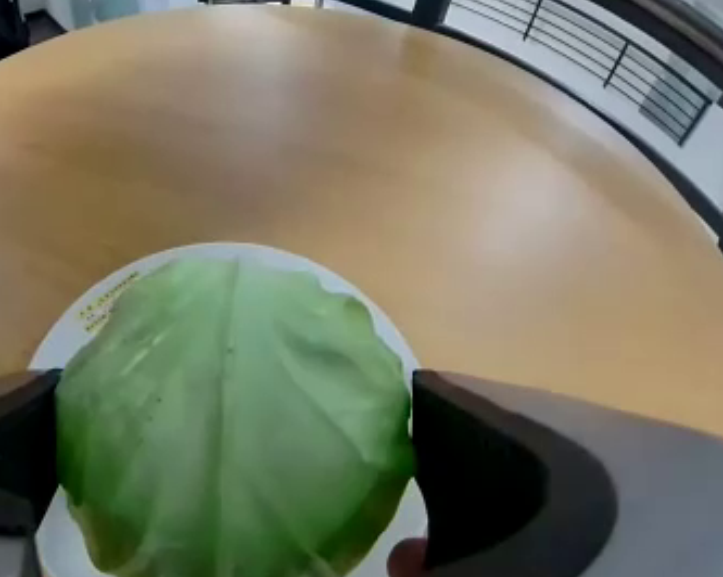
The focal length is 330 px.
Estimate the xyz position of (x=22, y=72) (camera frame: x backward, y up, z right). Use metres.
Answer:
(-0.166, 0.216, -0.336)

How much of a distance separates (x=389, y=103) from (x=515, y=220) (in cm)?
15.5

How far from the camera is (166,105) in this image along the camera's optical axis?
0.648 ft

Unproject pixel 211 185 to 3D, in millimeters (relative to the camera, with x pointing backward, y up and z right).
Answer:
(-171, 59, -86)

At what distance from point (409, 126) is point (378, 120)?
2.8 cm

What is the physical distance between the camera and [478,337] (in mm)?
178

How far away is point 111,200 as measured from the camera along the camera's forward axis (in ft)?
0.464

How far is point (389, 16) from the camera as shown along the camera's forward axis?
568 mm

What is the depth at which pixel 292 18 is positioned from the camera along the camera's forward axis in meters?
0.381

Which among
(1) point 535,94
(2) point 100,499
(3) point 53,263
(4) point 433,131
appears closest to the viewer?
(2) point 100,499

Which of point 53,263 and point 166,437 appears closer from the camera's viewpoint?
point 166,437

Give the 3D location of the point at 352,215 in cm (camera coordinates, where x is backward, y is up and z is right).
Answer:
(-19.4, 4.2, -0.4)

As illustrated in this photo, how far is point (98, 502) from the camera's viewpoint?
6.2cm

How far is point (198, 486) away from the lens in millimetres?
66

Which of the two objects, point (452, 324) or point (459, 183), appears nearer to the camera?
point (452, 324)

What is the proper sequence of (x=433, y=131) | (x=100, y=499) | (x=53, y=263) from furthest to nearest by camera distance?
(x=433, y=131) → (x=53, y=263) → (x=100, y=499)

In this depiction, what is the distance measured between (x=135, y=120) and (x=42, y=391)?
0.685ft

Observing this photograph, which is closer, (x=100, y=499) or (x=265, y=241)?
(x=100, y=499)

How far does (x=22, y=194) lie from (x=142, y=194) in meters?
0.080

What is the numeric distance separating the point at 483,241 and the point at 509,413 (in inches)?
5.83

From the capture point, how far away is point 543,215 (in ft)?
0.851

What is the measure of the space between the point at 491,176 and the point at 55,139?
0.340m

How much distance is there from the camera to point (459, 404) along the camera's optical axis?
9.7 centimetres
